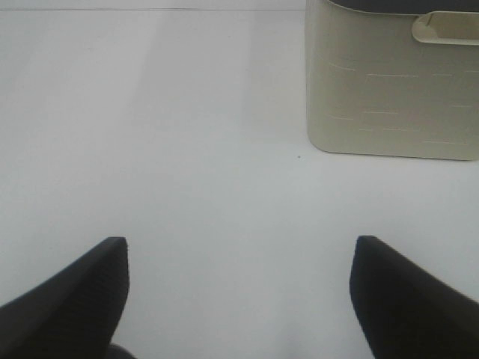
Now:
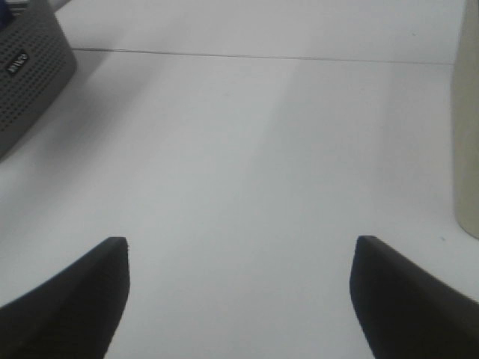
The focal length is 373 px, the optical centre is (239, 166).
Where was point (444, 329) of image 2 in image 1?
on the gripper
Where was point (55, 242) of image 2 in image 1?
out of view
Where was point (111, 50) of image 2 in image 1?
out of view
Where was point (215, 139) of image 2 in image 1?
[64, 95]
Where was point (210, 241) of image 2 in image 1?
[69, 197]
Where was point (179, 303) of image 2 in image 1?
[39, 262]
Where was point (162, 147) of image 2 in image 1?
[0, 111]
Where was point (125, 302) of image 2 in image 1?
on the gripper
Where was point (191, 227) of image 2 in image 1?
[46, 187]
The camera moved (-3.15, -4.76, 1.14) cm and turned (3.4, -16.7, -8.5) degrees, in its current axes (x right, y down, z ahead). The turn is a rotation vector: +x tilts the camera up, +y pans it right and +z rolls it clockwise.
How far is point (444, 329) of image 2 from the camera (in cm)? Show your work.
Same point in image 1: it moves with the camera, so can't triangulate
Estimated depth ~ 7.2 cm
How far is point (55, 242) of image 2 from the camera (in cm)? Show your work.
Same point in image 1: out of view, so can't triangulate
Estimated depth ~ 46.9 cm
